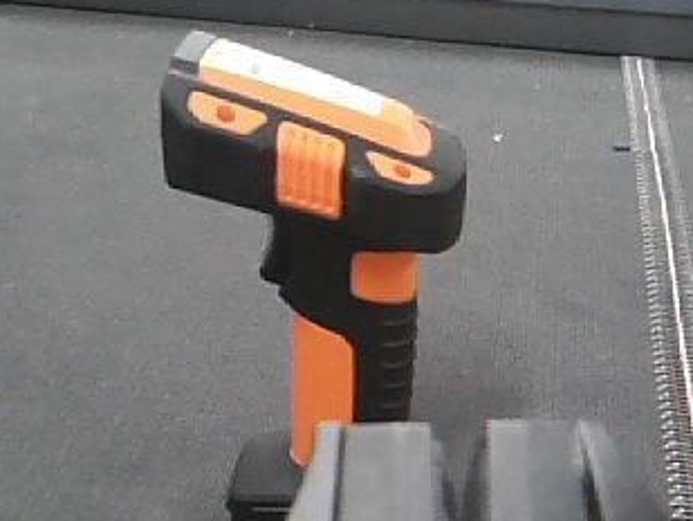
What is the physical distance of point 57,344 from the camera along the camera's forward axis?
550 millimetres

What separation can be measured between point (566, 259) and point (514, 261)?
31 millimetres

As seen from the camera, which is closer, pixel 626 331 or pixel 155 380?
pixel 155 380

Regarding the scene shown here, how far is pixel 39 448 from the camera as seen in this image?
0.481 metres

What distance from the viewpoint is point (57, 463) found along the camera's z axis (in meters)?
0.473

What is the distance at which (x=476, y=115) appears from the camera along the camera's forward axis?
0.822 meters

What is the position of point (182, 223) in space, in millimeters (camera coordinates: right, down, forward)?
(-95, -22, 661)

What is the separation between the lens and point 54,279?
603 millimetres

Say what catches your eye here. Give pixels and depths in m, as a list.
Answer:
- black-and-orange pistol-shaped scanner gun [317, 284]: 0.387 m

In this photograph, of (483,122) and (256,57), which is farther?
(483,122)

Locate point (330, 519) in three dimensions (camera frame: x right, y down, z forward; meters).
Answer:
(-0.001, 0.022, 0.097)

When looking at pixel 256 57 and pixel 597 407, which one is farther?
pixel 597 407

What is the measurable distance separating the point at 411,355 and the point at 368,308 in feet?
0.109

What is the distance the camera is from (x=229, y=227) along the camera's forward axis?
0.656 meters

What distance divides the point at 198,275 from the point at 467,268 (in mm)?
147

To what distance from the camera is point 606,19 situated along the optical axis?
938mm

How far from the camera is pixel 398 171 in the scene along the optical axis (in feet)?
1.169

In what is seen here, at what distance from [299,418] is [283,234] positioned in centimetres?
8.3
